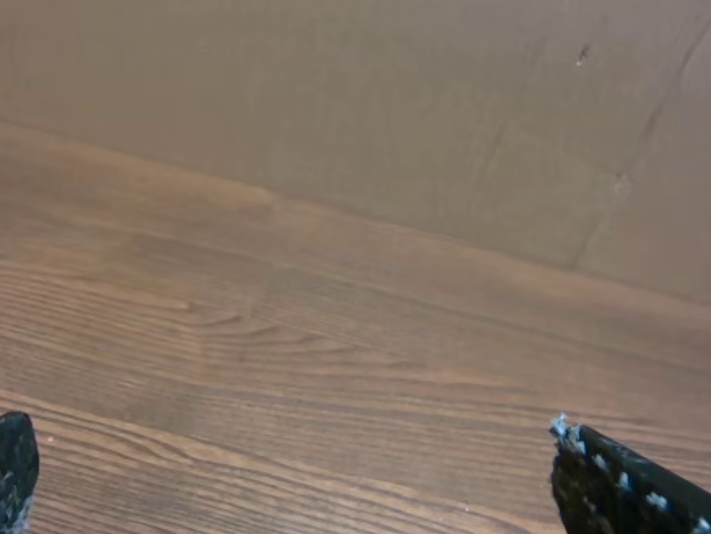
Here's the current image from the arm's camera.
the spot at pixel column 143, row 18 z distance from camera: 53.8cm.
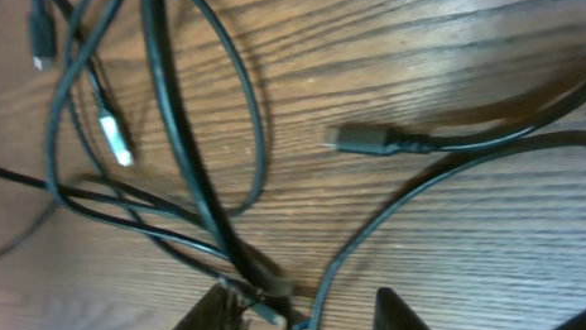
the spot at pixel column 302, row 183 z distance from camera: 18.5cm.
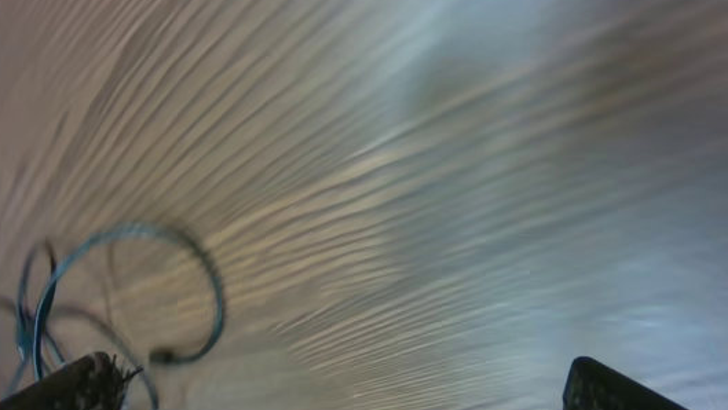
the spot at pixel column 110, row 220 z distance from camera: 31.8cm.
